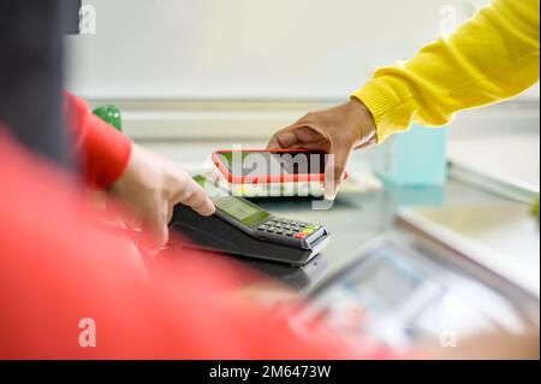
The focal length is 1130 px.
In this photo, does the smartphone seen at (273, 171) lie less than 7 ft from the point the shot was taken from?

Yes

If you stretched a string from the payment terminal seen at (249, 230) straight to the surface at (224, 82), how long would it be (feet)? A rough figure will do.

Around 1 ft

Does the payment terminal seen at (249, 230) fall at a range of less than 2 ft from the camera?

No

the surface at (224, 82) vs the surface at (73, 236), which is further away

The surface at (224, 82)

